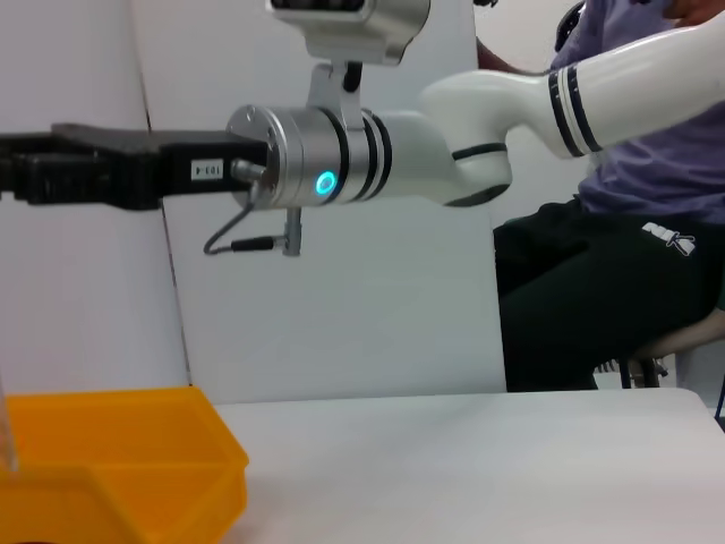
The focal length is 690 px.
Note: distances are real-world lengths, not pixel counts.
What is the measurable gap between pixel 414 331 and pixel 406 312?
0.025 meters

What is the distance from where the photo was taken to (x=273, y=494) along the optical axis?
24.22 inches

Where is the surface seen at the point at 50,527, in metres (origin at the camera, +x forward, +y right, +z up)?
(0.435, -0.190, -0.158)

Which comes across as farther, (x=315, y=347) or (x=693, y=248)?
(x=693, y=248)

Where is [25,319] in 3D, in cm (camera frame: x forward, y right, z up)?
(62.9, -29.7, -4.0)

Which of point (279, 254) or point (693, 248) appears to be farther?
point (693, 248)

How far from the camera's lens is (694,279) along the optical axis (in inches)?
39.07

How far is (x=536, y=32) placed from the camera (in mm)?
2114

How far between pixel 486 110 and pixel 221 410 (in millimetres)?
526

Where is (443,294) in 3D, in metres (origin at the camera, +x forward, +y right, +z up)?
(0.812, 0.105, -0.023)

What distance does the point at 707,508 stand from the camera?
50.6 centimetres

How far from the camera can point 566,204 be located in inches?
48.85

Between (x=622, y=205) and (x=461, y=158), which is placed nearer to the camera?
(x=461, y=158)

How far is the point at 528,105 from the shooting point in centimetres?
51.5

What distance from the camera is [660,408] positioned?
2.291 feet

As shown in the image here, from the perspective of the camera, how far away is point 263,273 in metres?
0.851

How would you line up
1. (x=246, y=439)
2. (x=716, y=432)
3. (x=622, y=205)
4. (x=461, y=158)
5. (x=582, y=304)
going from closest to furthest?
(x=461, y=158)
(x=716, y=432)
(x=246, y=439)
(x=582, y=304)
(x=622, y=205)

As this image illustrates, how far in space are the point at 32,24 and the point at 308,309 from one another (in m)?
0.421

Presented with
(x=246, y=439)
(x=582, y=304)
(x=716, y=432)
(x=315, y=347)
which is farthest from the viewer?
(x=582, y=304)

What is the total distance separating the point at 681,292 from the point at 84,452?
81.6cm

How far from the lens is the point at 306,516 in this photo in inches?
22.39

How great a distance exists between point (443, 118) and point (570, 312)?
551 mm

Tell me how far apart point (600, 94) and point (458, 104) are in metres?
0.101
